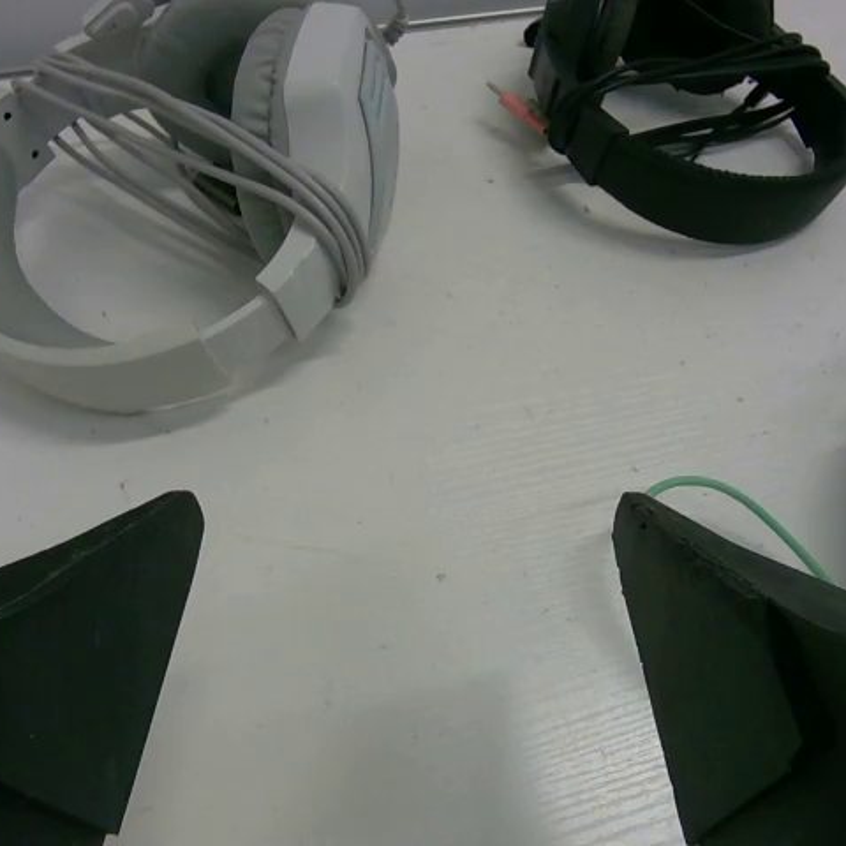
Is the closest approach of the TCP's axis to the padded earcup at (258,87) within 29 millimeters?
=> no
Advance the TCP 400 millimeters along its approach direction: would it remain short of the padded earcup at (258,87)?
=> no
